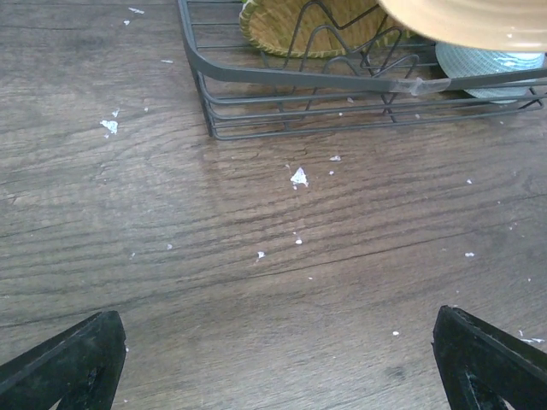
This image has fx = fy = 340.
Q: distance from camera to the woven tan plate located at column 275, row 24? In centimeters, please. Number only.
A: 27.4
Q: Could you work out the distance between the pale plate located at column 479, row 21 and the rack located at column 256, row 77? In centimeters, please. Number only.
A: 14.7
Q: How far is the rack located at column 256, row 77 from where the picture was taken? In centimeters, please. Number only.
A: 18.3
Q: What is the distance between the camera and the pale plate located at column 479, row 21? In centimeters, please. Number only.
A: 20.8
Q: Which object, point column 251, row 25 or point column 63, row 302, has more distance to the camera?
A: point column 251, row 25
